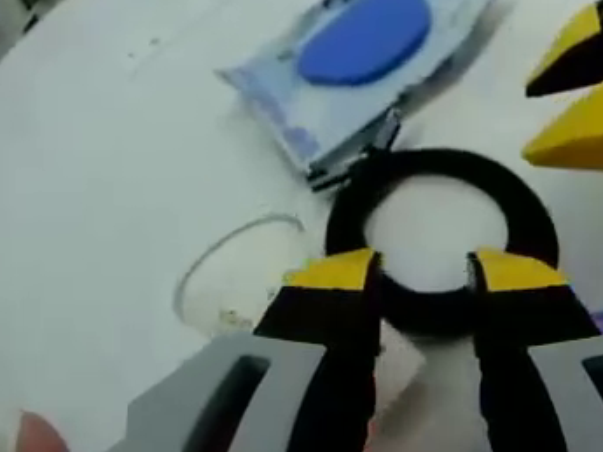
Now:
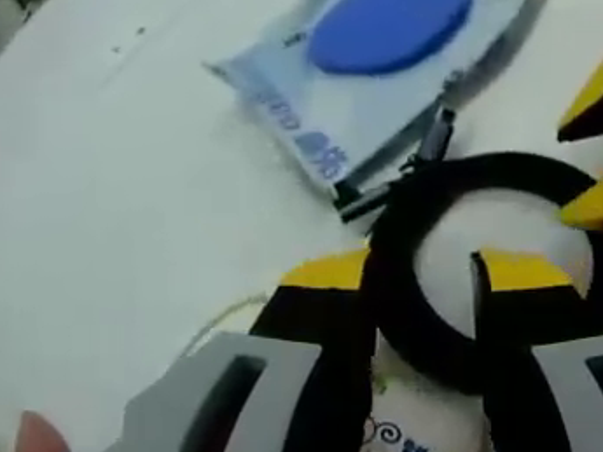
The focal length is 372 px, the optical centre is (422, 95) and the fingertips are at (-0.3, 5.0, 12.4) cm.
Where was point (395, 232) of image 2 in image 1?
[352, 202]
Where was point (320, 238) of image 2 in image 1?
[296, 207]
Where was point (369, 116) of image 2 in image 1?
[340, 116]
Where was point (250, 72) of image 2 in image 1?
[250, 78]
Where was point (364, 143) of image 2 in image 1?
[334, 137]
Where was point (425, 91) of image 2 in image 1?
[384, 100]
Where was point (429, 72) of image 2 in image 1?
[389, 85]
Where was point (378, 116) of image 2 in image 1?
[346, 116]
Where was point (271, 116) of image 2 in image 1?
[265, 113]
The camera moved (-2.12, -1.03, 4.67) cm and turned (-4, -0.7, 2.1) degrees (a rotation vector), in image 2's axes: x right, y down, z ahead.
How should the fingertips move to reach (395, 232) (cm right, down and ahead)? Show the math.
Same point in image 1: (352, 202)
Lens distortion: small
With the camera's turn undone = (352, 202) rotated by (4, 0.7, -2.1) degrees = (361, 177)
Disparity in y = 177 - 232 = -55 px
Pixels from centre = 177 - 95 = 82 px
Depth = (focal length * move down - pixels from centre * move ahead) / disparity = (372 * (-1.03) - 82 * 4.67) / (-55) = (-383.16 - 382.94) / (-55) = -766.1 / (-55) = 13.9 cm
Right of the camera ~ -1.1 cm
Down from the camera ~ 5.4 cm
Offset = (right, down, depth) - fingertips = (-1.1, 5.4, 13.9) - (-0.3, 5.0, 12.4) = (-0.8, 0.4, 1.5) cm
Is that point where the fingertips would close? maybe
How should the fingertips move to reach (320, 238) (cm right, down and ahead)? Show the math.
Same point in image 1: (296, 207)
Lens distortion: significant, but it mostly cancels in the depth
With the camera's turn undone = (296, 207) rotated by (4, 0.7, -2.1) degrees = (307, 183)
Disparity in y = 183 - 238 = -55 px
Pixels from centre = 183 - 95 = 88 px
Depth = (focal length * move down - pixels from centre * move ahead) / disparity = (372 * (-1.03) - 88 * 4.67) / (-55) = (-383.16 - 410.96) / (-55) = -794.12 / (-55) = 14.4 cm
Right of the camera ~ -4.3 cm
Down from the camera ~ 6.0 cm
Offset = (right, down, depth) - fingertips = (-4.3, 6.0, 14.4) - (-0.3, 5.0, 12.4) = (-4.0, 1.0, 2.0) cm
Is that point where the fingertips would close? no
